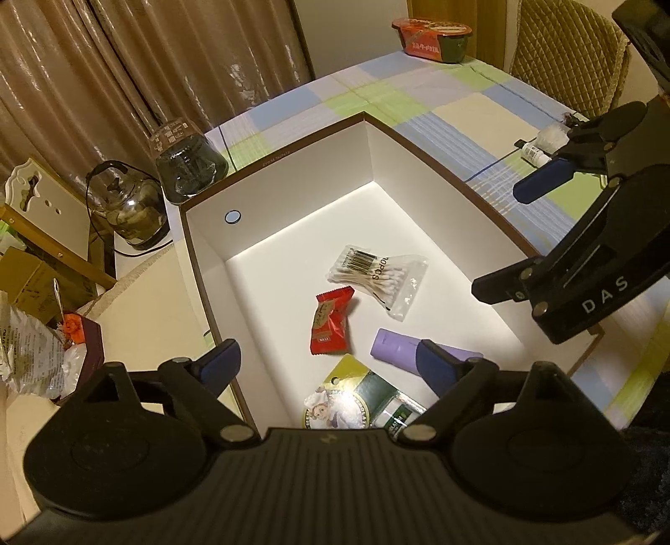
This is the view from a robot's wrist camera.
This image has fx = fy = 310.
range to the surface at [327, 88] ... 61 cm.
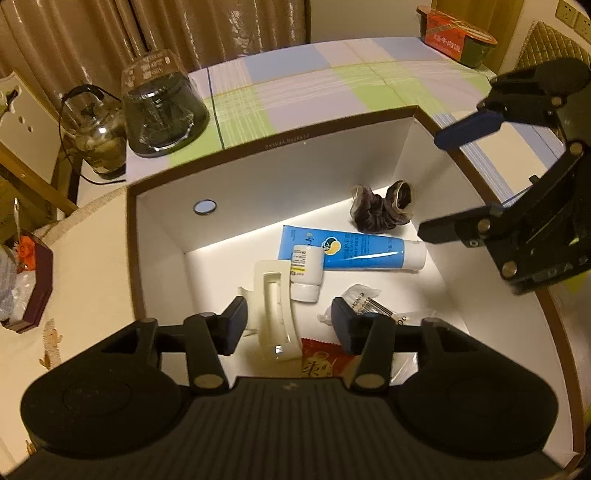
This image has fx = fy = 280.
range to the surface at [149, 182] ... 17 cm.
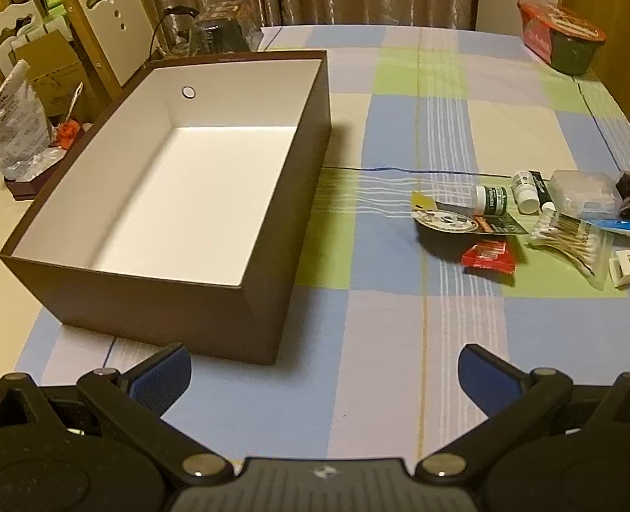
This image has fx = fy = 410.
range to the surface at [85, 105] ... 110 cm.
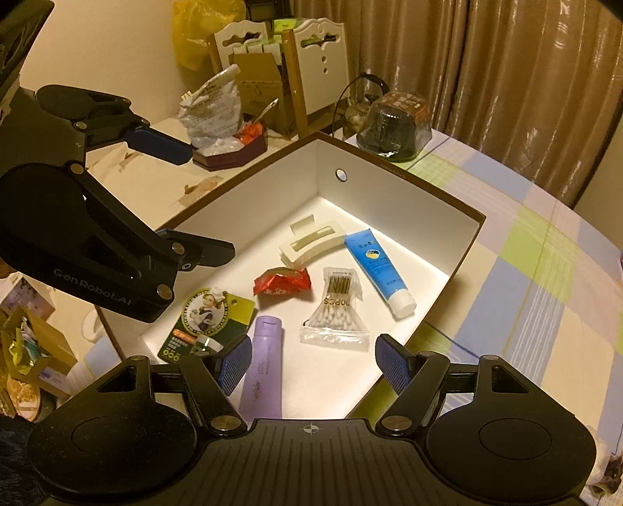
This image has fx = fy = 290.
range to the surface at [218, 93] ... 90 cm.
